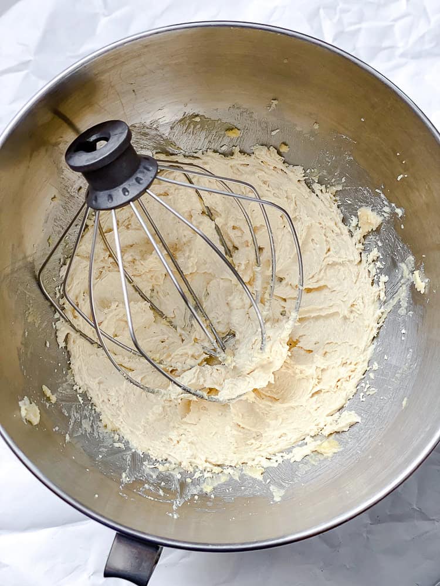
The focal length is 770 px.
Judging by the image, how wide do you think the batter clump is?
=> 17.1 centimeters
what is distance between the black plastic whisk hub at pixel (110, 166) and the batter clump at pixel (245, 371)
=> 14.0 centimeters
